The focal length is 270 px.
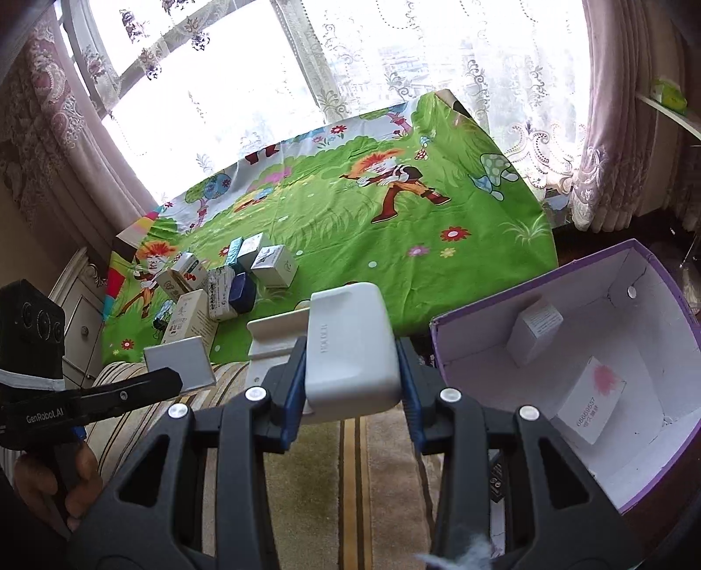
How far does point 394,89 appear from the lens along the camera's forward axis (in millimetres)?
617

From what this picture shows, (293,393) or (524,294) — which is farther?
(524,294)

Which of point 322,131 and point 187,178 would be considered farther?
point 187,178

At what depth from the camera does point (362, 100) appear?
0.64 m

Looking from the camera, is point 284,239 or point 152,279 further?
point 152,279

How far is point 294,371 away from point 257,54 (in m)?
0.80

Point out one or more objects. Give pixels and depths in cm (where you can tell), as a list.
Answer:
- purple box (648, 477)
- white plastic case (350, 346): 9.9 cm

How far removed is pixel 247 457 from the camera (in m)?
0.05

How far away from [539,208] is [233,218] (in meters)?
0.60

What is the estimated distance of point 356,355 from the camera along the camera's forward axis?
0.10m

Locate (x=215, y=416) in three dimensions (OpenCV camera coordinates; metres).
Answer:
(-0.045, 0.046, 0.069)

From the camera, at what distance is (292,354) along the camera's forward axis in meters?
0.10

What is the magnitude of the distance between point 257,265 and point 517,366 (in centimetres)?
35.1

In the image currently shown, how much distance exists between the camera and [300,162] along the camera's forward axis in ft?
2.12

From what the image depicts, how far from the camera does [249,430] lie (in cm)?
6.2

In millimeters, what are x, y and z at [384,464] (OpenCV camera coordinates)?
(16, 106, 122)

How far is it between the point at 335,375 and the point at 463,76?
32.57 inches

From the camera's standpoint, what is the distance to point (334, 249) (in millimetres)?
369
